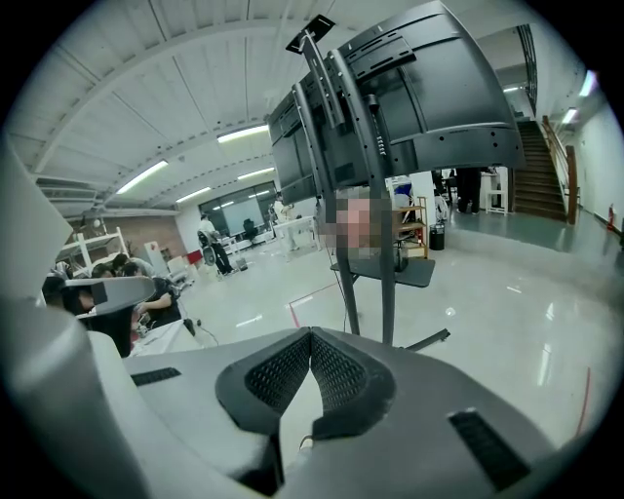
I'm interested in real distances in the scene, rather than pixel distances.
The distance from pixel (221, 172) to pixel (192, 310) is 4.0 m.
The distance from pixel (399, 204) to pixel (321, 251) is 1.8 m.
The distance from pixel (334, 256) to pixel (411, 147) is 2.3 m.
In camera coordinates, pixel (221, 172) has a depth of 3.8 m.
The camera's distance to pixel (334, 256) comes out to 2.6 m.
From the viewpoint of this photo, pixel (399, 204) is 2.0 m away.
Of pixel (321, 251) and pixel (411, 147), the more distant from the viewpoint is pixel (321, 251).
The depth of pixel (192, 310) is 2.0 m.
